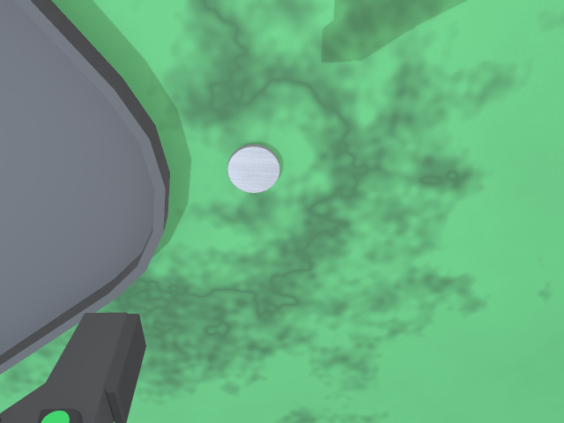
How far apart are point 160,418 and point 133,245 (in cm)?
10.4

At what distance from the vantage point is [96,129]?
0.575ft

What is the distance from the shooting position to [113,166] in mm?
183

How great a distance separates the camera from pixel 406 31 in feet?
0.543

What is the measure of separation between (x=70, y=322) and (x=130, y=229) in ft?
0.153

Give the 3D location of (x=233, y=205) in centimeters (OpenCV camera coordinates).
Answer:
(-1.8, -0.2, 19.6)

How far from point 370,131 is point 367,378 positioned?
0.124m

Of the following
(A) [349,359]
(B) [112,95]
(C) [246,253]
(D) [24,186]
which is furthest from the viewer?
(A) [349,359]

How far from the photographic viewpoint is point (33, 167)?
0.182 m

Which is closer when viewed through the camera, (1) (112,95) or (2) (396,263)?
(1) (112,95)

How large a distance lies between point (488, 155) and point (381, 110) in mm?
44

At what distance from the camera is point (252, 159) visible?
0.184m

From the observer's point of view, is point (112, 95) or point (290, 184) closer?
point (112, 95)

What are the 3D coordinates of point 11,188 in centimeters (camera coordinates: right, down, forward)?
(-9.4, -0.8, 18.5)

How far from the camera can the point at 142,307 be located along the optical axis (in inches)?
8.67

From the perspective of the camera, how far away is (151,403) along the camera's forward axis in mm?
252

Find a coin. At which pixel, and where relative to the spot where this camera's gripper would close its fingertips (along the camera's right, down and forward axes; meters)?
[253, 168], offset (-0.027, -0.040, 0.069)

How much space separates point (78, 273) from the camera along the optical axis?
0.206m
